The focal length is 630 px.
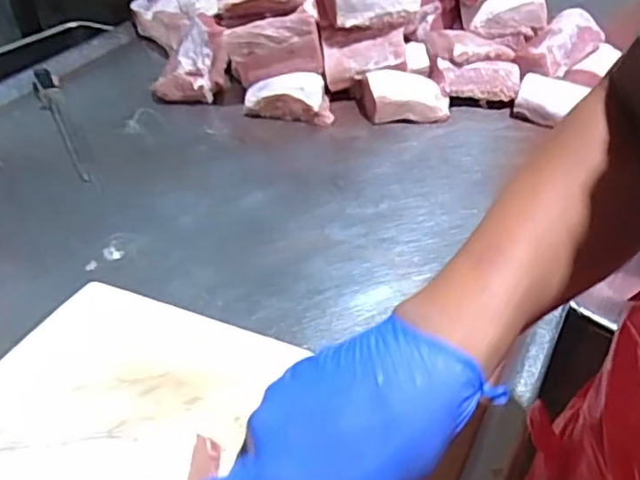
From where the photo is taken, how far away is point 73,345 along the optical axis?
51.5 centimetres

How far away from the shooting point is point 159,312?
526 millimetres

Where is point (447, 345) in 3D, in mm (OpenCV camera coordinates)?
(58, 47, 280)

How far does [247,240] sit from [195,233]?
0.08 m

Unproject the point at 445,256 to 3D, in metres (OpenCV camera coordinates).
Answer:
(0.169, 0.021, 0.823)

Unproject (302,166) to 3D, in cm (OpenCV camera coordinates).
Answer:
(-2.3, -12.0, 103.7)

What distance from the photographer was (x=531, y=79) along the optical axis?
108.9 centimetres

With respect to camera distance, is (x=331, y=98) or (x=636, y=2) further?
(x=636, y=2)

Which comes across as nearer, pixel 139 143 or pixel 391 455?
pixel 391 455

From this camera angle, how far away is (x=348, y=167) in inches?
40.16

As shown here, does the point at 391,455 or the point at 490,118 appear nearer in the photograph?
the point at 391,455

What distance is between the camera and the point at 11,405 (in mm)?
479

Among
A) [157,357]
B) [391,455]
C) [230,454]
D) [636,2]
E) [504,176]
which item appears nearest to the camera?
[391,455]

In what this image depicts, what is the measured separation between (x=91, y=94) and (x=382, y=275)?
0.79 metres

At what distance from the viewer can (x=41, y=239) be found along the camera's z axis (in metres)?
0.94

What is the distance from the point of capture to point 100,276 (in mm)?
883

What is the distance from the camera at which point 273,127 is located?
1161 mm

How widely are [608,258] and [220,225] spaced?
25.54 inches

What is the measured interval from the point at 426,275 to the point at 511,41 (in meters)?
0.63

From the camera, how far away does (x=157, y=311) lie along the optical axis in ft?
1.73

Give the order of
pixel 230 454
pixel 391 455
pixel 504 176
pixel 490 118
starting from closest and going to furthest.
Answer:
pixel 391 455 < pixel 230 454 < pixel 504 176 < pixel 490 118

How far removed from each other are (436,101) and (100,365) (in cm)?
76.7

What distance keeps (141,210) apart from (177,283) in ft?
0.62
